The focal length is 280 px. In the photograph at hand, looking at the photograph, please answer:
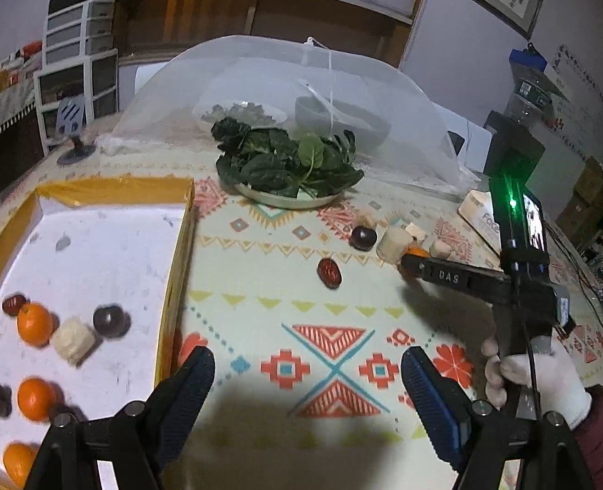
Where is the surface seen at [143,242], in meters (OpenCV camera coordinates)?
(-0.163, -0.006, 0.260)

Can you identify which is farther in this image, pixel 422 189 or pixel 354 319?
pixel 422 189

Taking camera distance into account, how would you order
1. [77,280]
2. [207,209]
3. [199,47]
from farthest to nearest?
1. [199,47]
2. [207,209]
3. [77,280]

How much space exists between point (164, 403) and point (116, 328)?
0.476ft

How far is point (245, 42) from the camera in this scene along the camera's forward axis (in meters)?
0.435

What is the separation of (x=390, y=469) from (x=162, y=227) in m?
0.311

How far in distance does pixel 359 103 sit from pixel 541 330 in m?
0.499

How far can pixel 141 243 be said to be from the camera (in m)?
0.258

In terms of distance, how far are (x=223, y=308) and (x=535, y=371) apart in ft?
0.849

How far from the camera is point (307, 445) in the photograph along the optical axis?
158 mm

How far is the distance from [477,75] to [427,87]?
34.9cm

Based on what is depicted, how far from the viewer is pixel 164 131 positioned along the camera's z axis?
0.437 meters

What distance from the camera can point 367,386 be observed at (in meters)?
0.200

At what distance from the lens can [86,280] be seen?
21.0 cm

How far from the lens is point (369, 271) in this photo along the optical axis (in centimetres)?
29.9

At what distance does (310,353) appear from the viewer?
0.213 meters

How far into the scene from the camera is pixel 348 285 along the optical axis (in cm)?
27.8

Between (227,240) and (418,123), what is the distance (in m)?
0.420

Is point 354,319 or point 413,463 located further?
point 354,319

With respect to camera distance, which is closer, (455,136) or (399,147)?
(399,147)

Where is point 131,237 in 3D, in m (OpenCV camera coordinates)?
(-0.180, -0.012, 0.260)

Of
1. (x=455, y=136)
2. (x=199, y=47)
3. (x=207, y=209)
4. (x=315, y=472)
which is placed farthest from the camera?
(x=455, y=136)

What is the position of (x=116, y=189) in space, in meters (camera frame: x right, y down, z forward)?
(-0.214, -0.070, 0.274)
